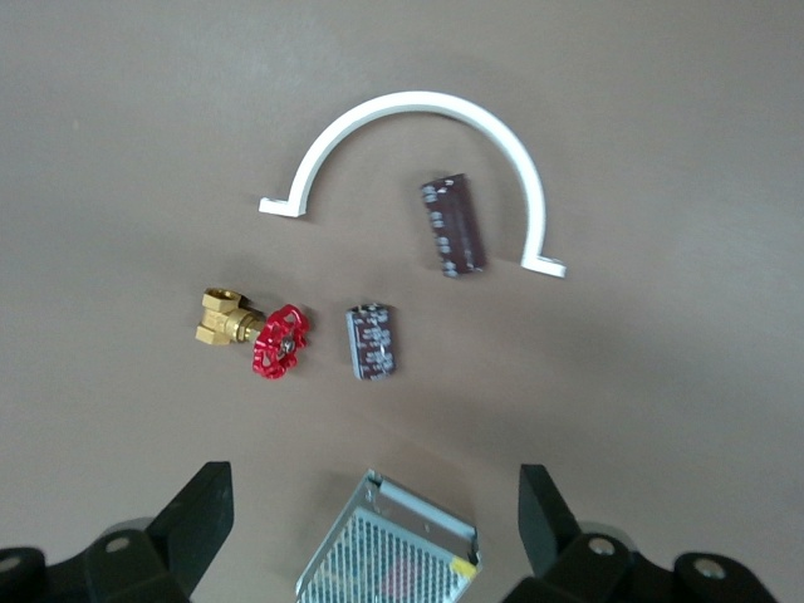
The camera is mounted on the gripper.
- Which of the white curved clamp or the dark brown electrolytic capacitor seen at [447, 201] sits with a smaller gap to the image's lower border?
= the dark brown electrolytic capacitor
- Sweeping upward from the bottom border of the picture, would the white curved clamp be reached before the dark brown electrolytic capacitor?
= no
